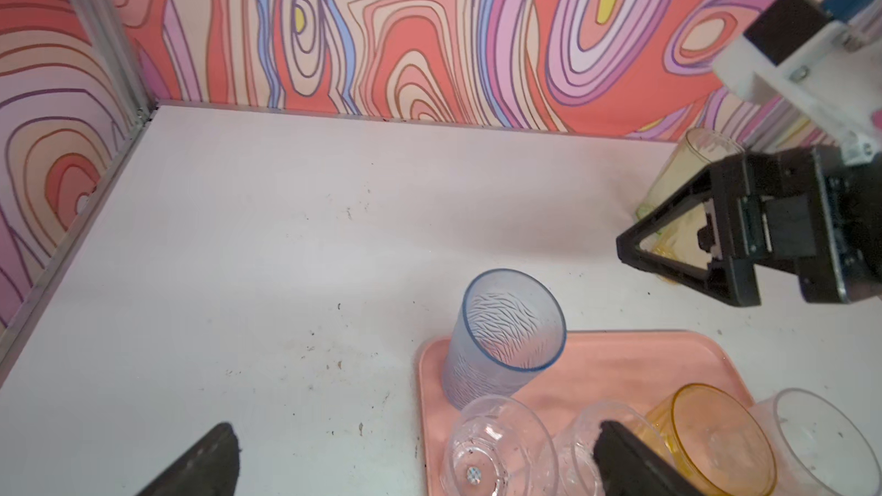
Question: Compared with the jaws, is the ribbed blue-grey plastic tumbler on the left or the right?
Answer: Relative to the end effector, the ribbed blue-grey plastic tumbler falls on the right.

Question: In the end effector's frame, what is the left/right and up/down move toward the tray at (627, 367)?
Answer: The in-plane displacement from the gripper axis to the tray at (627, 367) amounts to 25 centimetres to the right and 23 centimetres down.

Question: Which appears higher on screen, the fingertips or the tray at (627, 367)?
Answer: In the image, the tray at (627, 367) appears higher than the fingertips.

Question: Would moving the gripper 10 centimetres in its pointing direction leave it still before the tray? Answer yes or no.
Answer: Yes.

